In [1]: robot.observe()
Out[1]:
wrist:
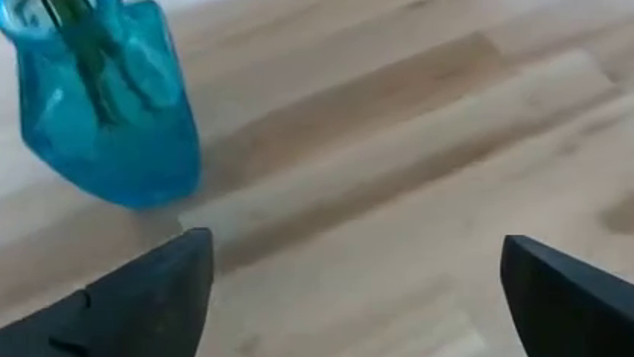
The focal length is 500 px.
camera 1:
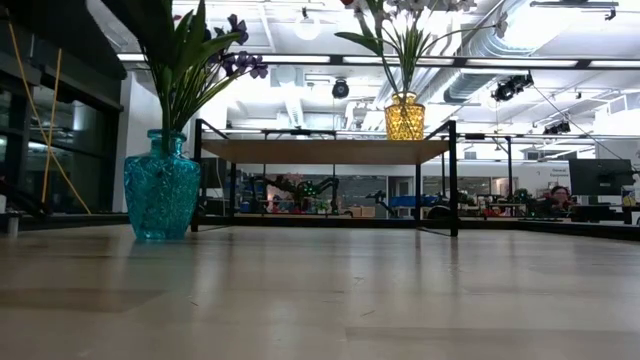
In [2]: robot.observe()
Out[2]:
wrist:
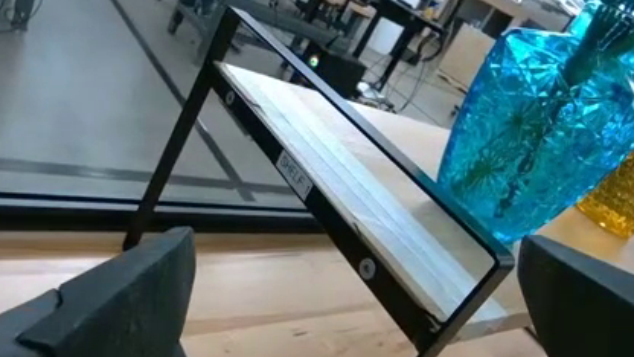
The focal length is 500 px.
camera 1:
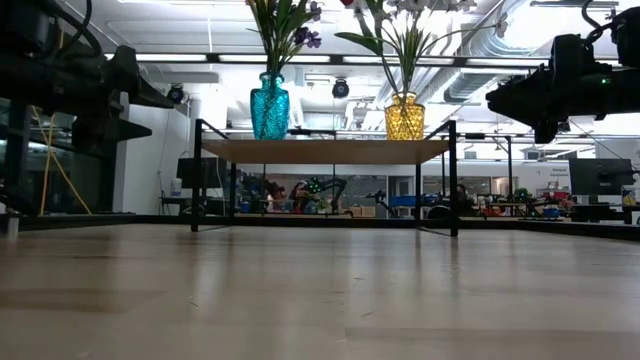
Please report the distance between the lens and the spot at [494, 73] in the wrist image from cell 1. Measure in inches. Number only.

12.3

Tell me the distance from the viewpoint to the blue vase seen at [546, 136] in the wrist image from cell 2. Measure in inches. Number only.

8.7

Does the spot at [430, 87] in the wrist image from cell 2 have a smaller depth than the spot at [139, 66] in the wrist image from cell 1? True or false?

False

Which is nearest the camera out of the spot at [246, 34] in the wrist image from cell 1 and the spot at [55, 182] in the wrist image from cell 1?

spot at [55, 182] in the wrist image from cell 1

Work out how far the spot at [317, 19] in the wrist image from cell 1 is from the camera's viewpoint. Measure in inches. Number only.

13.5

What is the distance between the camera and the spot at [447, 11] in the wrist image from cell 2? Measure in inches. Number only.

160.1

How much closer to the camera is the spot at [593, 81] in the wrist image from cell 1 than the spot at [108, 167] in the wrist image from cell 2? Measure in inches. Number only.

63.1

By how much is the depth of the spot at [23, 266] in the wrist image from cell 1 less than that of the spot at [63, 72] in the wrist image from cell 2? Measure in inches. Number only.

82.9

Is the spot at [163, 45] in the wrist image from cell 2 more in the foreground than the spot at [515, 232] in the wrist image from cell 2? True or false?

False

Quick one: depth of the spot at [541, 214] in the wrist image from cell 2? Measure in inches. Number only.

9.5

